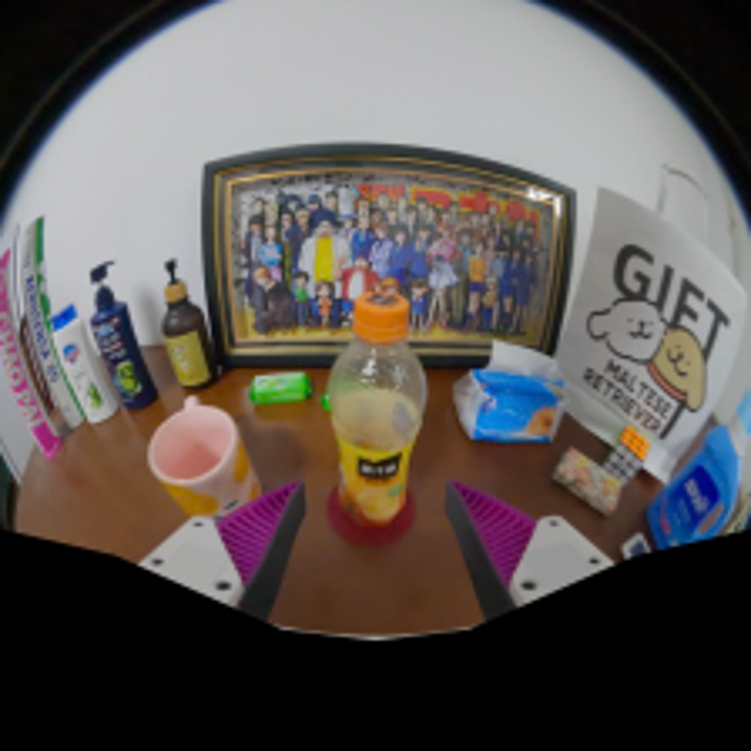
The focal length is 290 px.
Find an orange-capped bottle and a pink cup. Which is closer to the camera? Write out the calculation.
Orange-capped bottle: pixel (377, 387), depth ≈ 16.3 cm
Pink cup: pixel (199, 457), depth ≈ 26.4 cm
Depths: 16.3 < 26.4
Closer to the camera: orange-capped bottle
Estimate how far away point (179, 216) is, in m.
0.399
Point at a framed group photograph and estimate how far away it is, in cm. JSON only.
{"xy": [477, 253], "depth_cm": 41.7}
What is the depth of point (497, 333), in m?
0.482
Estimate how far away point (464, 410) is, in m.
0.375
